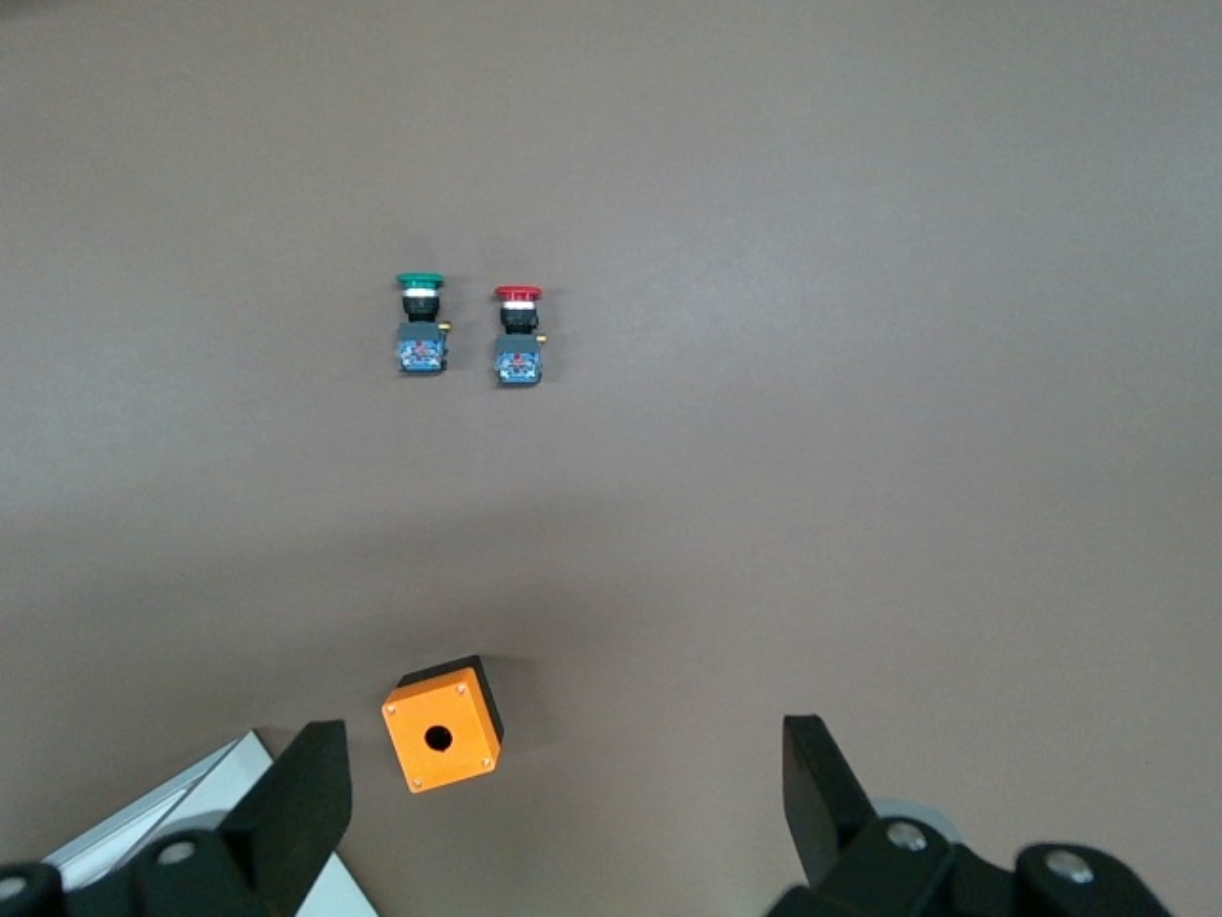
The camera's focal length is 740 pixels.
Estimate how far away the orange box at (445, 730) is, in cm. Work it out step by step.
Real span ~ 9.5 cm
Edges: (425, 669), (461, 778)
Apparent span = sqrt((461 - 425)**2 + (778 - 669)**2) = 115 px
Depth = focal length * real span / apparent span = 740 * 9.5 / 115 = 61.1 cm
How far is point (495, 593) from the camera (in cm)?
64.5
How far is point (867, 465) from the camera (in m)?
0.638
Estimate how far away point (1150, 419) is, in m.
0.637
